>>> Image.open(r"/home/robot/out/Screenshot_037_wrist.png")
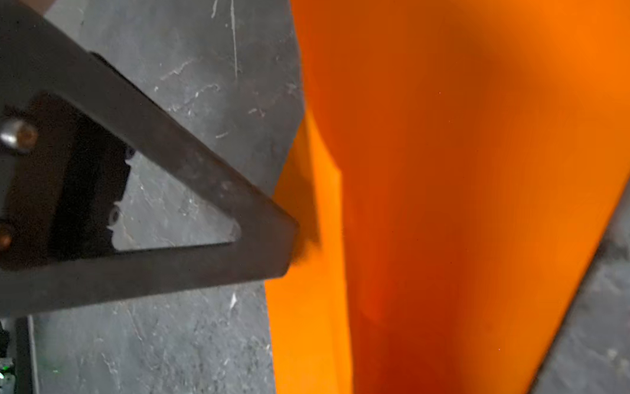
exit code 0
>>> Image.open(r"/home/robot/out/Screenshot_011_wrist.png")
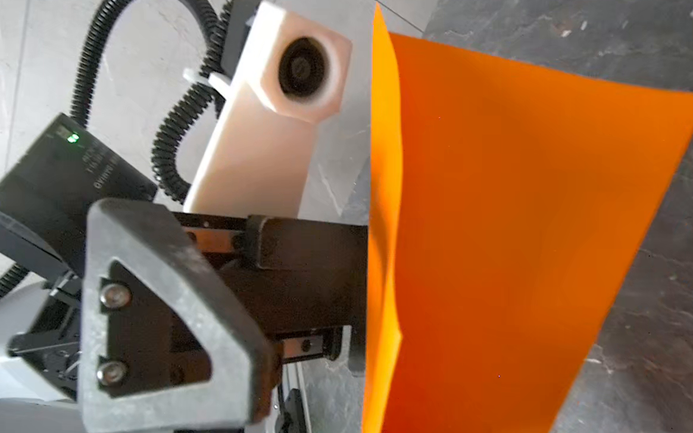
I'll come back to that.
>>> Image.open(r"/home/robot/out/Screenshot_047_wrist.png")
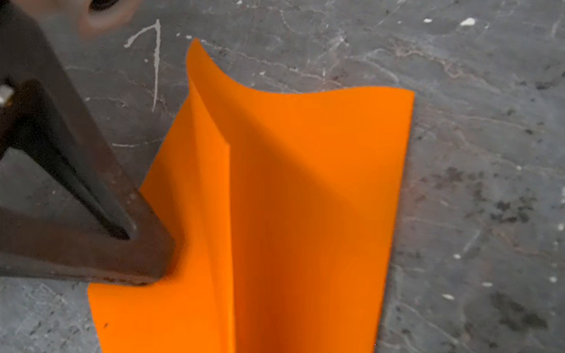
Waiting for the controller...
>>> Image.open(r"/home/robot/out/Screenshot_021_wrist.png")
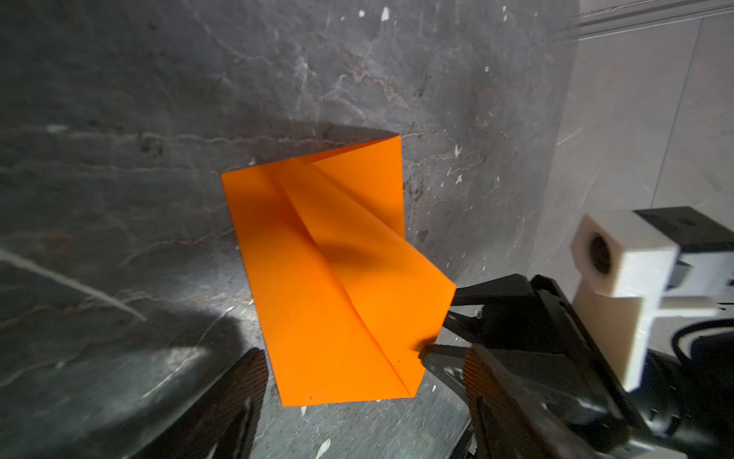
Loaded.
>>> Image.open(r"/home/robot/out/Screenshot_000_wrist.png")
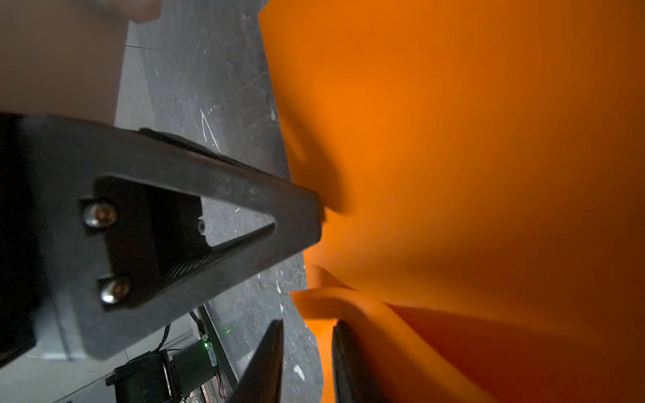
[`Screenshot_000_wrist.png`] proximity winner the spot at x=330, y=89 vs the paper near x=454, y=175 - the paper near x=454, y=175
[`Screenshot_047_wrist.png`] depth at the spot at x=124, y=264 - 4.4 inches
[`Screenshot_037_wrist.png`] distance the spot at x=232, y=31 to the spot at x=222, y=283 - 5.3 inches
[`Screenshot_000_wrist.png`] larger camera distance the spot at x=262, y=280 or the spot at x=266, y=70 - the spot at x=262, y=280
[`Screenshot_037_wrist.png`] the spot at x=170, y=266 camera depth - 4.0 inches
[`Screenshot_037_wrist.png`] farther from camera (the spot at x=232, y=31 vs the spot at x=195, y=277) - the spot at x=232, y=31
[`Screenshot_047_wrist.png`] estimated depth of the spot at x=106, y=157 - 4.6 inches
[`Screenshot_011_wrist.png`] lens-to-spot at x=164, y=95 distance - 22.7 inches
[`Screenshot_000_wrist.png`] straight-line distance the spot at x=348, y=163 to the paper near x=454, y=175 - 1.2 inches
